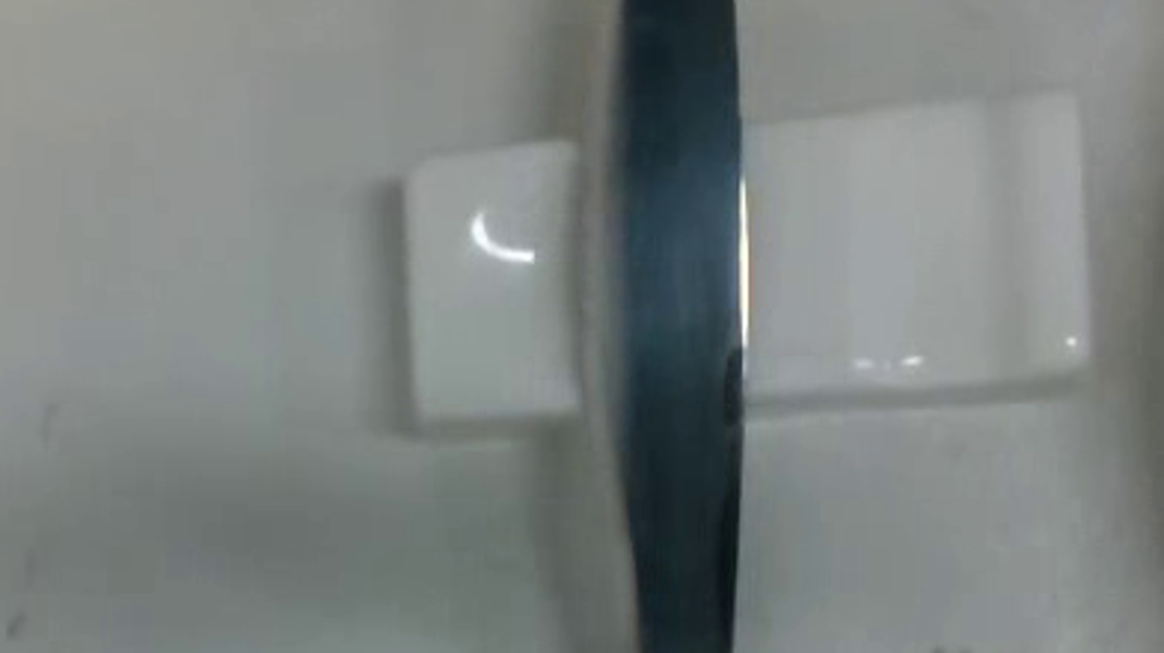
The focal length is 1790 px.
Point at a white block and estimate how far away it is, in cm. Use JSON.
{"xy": [913, 298], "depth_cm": 19.1}
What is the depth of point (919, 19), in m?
0.208
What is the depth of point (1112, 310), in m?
0.202
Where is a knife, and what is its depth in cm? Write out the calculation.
Position in the image: (678, 327)
Edges: (616, 311), (743, 311)
Size in pixels = 743 - 616 = 127 px
Actual size ~ 1.3 cm
Depth = focal length * actual size / size in pixels = 1790 * 1.3 / 127 = 18.3 cm
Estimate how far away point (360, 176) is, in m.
0.221
